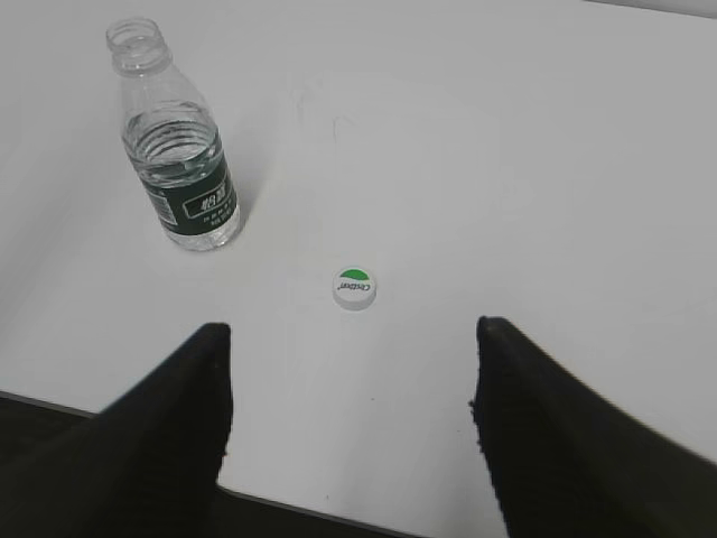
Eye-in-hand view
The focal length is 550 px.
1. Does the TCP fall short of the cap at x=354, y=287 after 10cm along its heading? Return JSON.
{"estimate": true}
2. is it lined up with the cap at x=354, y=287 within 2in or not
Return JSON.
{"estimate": false}
